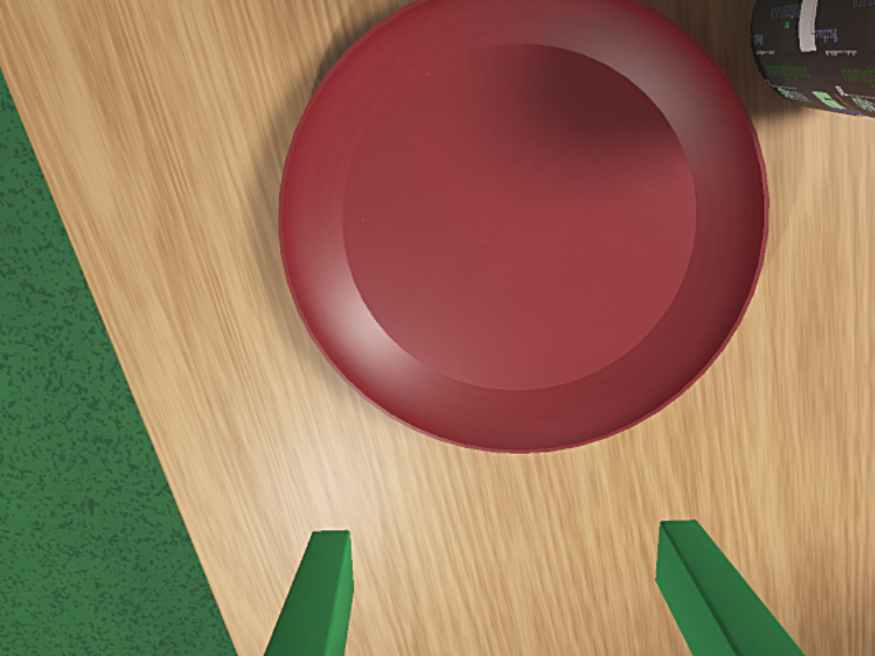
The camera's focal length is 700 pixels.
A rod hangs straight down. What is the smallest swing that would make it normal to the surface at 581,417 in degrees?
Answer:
41°.
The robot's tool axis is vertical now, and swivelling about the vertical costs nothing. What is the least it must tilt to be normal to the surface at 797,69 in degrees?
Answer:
90°.
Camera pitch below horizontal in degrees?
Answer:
68°.
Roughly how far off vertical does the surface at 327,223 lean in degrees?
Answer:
54°.
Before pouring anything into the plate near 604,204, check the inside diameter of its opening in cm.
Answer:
19.6cm.
